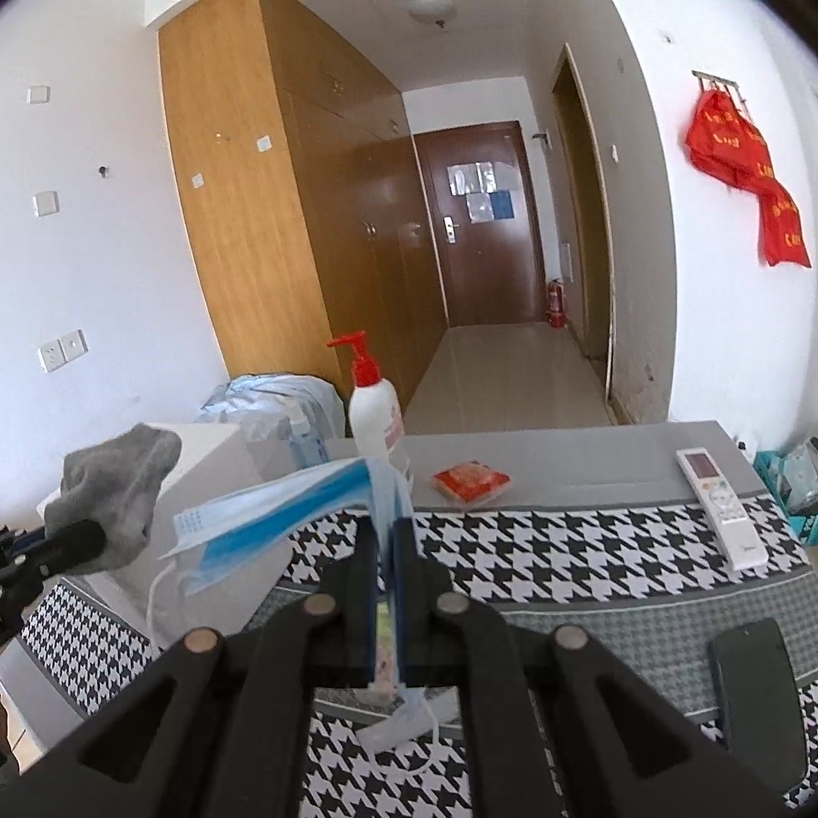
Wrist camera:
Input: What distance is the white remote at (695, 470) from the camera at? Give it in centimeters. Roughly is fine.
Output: 33
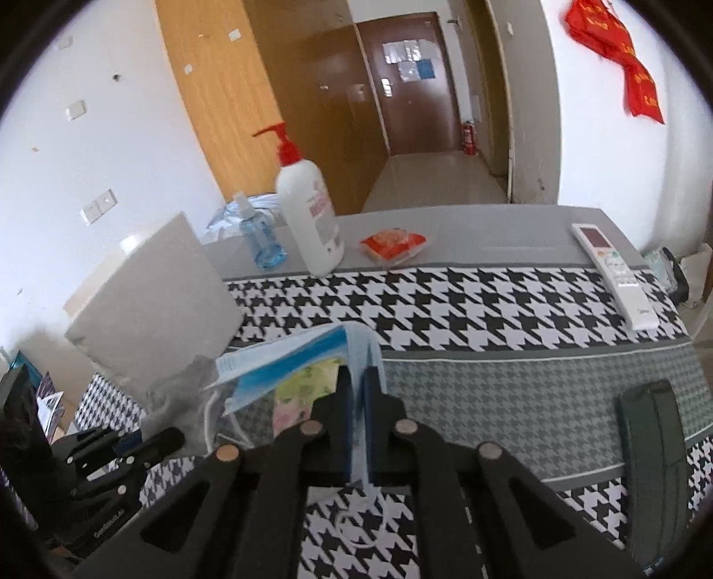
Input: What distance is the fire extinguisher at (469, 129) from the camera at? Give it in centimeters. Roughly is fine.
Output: 269
